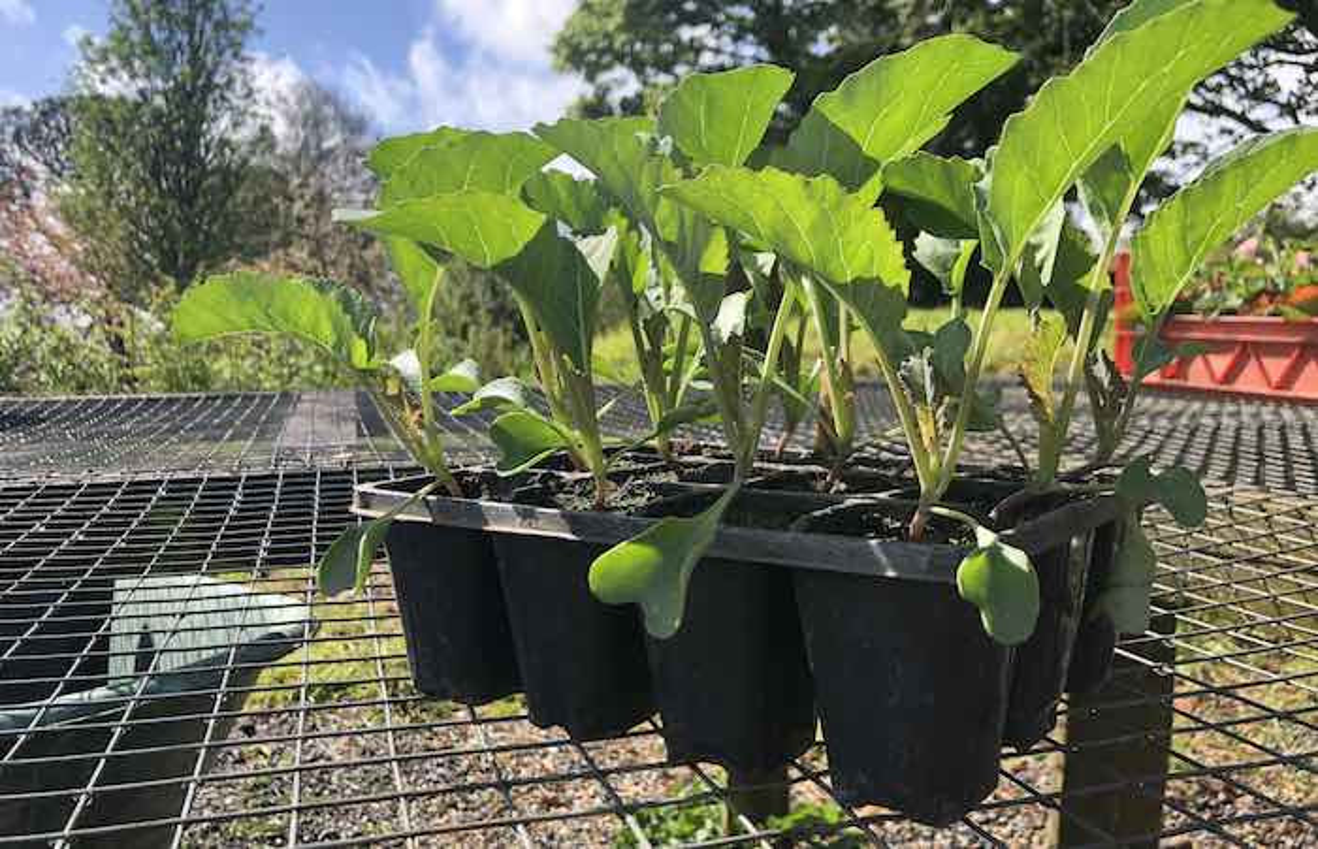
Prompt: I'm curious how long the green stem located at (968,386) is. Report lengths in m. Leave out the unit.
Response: 0.070

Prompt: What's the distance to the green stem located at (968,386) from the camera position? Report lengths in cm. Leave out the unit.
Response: 36.6

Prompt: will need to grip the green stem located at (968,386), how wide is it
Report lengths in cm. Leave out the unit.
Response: 0.4

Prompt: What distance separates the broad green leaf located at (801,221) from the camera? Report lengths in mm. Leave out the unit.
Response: 326

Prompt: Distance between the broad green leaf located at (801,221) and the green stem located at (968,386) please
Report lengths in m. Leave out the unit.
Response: 0.076

